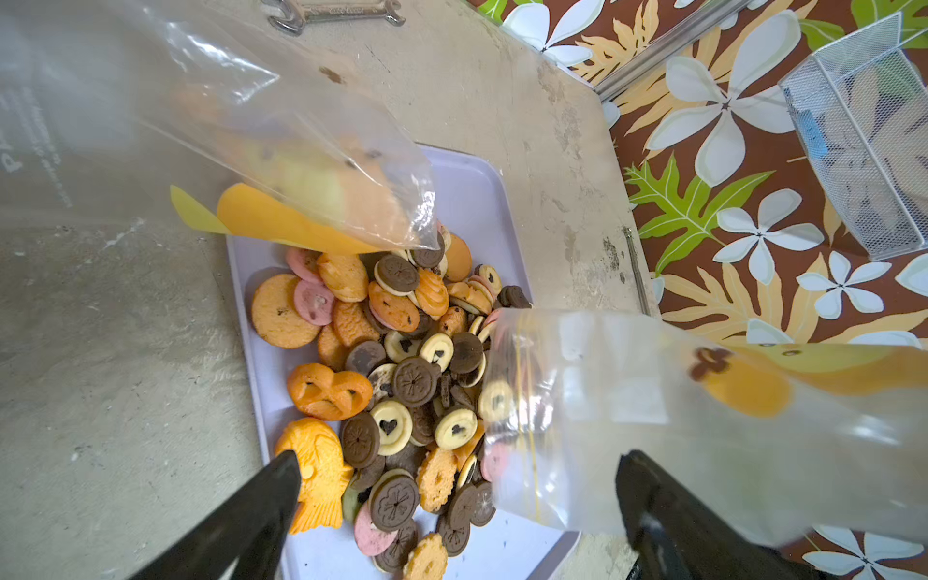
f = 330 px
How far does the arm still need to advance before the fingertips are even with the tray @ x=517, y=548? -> 95 mm in the pointing direction.
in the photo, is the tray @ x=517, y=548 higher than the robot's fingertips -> No.
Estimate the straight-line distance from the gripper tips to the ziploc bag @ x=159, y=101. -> Estimated at 152 mm.
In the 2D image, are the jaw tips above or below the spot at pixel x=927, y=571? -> The jaw tips appear above the spot at pixel x=927, y=571 in the 2D image.
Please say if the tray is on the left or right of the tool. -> Confirmed: right.
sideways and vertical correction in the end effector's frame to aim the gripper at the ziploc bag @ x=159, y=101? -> It's 104 mm to the left and 91 mm up in the gripper's frame.
